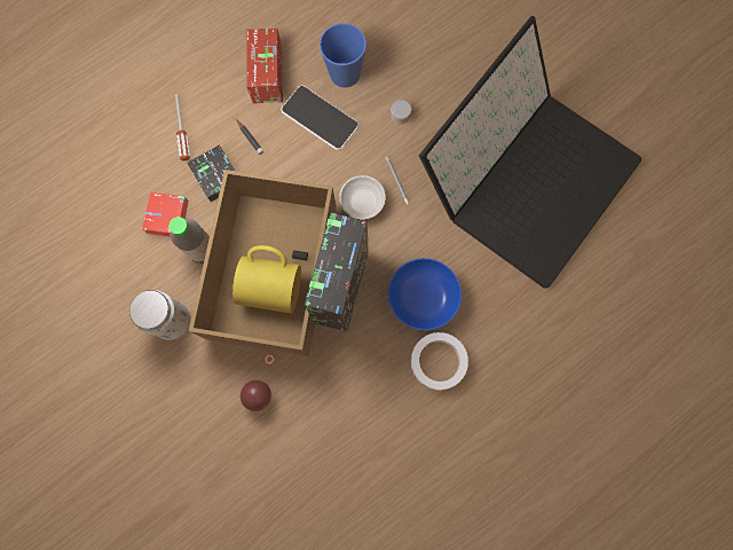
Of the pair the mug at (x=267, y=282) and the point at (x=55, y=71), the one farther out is the point at (x=55, y=71).
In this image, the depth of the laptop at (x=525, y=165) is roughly 130 cm.
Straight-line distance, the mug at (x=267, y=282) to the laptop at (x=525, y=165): 56 cm.
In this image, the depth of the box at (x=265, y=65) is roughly 129 cm.
